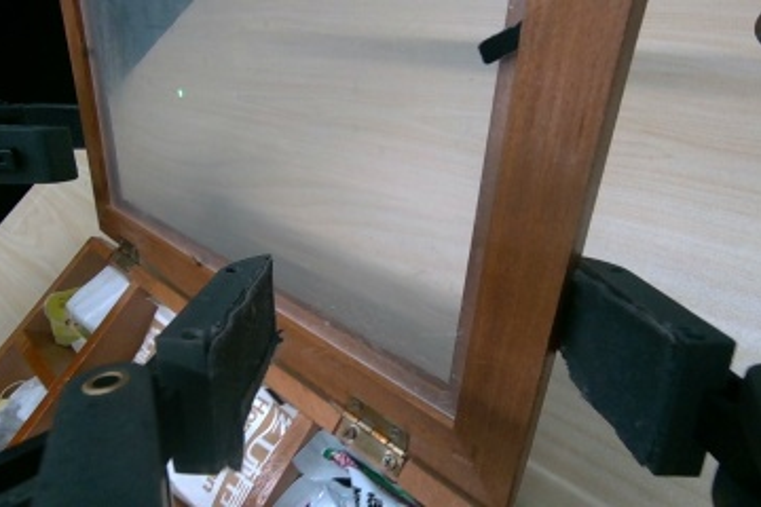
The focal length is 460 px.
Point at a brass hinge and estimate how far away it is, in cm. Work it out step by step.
Position in the image: (375, 438)
Endpoints: (343, 418), (405, 461)
Span in the image = √((405 − 343)² + (461 − 418)²) = 75 px
Real span ≈ 2.4 cm
Depth = focal length × real span / span in the image = 460 × 2.4 / 75 = 14.7 cm
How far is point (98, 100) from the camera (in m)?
0.235
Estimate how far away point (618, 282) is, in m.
0.081
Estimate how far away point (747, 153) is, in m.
0.184
